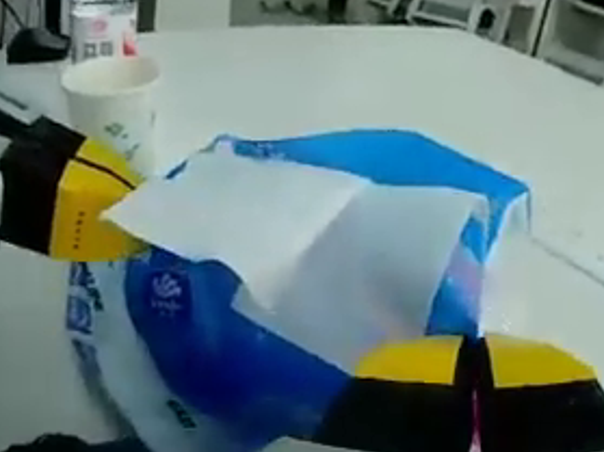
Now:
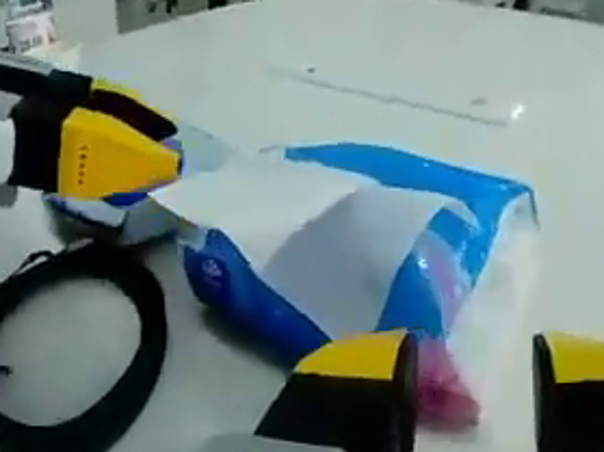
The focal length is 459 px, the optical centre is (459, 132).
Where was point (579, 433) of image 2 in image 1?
on the gripper
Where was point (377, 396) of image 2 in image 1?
on the gripper
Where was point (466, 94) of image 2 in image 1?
out of view
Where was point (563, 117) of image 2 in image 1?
out of view
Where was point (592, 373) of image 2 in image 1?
on the gripper
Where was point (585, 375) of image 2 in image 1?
on the gripper
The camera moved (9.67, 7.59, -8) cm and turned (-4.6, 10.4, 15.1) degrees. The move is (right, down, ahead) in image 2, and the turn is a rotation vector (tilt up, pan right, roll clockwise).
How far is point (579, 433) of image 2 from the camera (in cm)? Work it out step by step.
In image 1: it moves with the camera, so can't triangulate
Depth ≈ 6.7 cm
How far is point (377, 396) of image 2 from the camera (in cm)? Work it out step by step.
In image 1: it moves with the camera, so can't triangulate
Depth ≈ 7.7 cm
